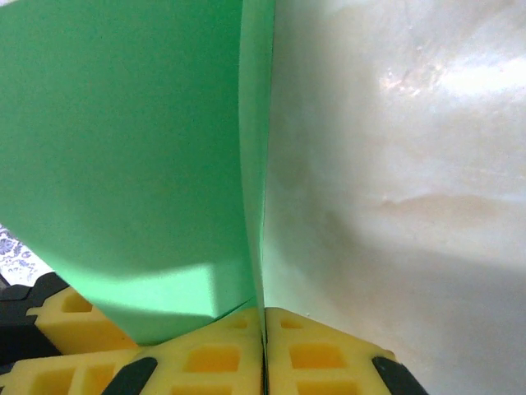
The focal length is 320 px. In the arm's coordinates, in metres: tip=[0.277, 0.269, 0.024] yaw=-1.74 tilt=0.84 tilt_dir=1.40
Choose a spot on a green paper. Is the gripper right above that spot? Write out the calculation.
Green paper: at (123, 187)
Going straight down, the gripper lands at: (297, 300)
Offset right in the image ≈ -0.025 m
Offset up in the image ≈ 0.042 m
Image right, in the arm's axes = (cos(yaw), sin(yaw)) = (cos(-1.74), sin(-1.74)) = (-0.168, -0.986)
Image up, in the arm's axes = (-sin(yaw), cos(yaw)) = (0.986, -0.168)
Move = offset right · image right + offset up · image up = -0.025 · (-0.168, -0.986) + 0.042 · (0.986, -0.168) = (0.046, 0.018) m
Goal = tip + move = (0.277, 0.269) + (0.046, 0.018) = (0.323, 0.287) m
Distance to move = √(0.046² + 0.018²) = 0.049 m
Lined up (within 0.02 m)? 0.049 ≥ 0.02, so no
